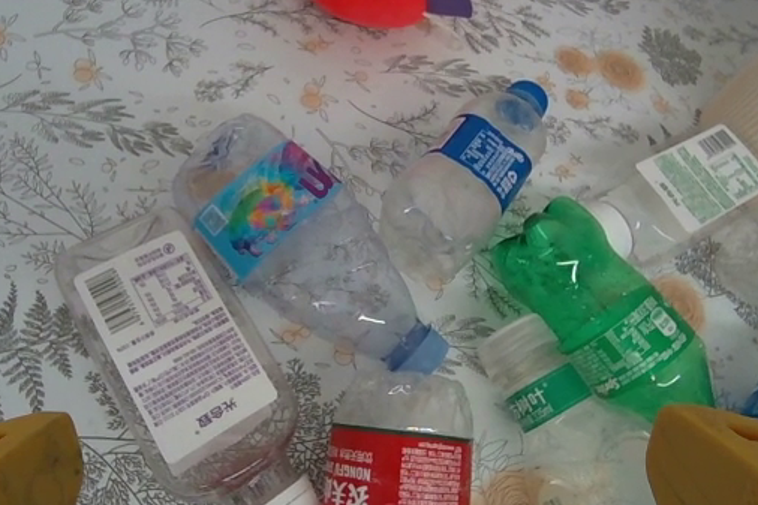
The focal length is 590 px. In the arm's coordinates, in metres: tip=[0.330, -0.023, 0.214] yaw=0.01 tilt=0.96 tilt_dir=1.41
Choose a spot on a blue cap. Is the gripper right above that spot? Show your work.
Blue cap: pixel (423, 349)
Going straight down, the gripper lands at: (274, 498)
Error right in the image ~ 0.071 m
Error up in the image ~ 0.067 m
Image right, in the arm's axes = (cos(yaw), sin(yaw)) = (cos(0.01), sin(0.01)) = (1.000, 0.010)
Image up, in the arm's axes = (-sin(yaw), cos(yaw)) = (-0.010, 1.000)
Move = error right * image right + error up * image up = 0.071 * (1.000, 0.010) + 0.067 * (-0.010, 1.000) = (0.070, 0.068) m
New position = tip + move = (0.330, -0.023) + (0.070, 0.068) = (0.400, 0.045) m
Distance to move = sqrt(0.070**2 + 0.068**2) = 0.098 m
Lined up (within 0.02 m)? 0.098 >= 0.02, so no
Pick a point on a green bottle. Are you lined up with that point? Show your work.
Green bottle: pixel (629, 345)
Going straight down, the gripper lands at: (274, 498)
Error right in the image ~ 0.170 m
Error up in the image ~ 0.067 m
Image right, in the arm's axes = (cos(yaw), sin(yaw)) = (cos(0.01), sin(0.01)) = (1.000, 0.010)
Image up, in the arm's axes = (-sin(yaw), cos(yaw)) = (-0.010, 1.000)
Move = error right * image right + error up * image up = 0.170 * (1.000, 0.010) + 0.067 * (-0.010, 1.000) = (0.169, 0.069) m
New position = tip + move = (0.330, -0.023) + (0.169, 0.069) = (0.499, 0.046) m
Distance to move = sqrt(0.169**2 + 0.069**2) = 0.183 m
Lined up (within 0.02 m)? 0.183 >= 0.02, so no
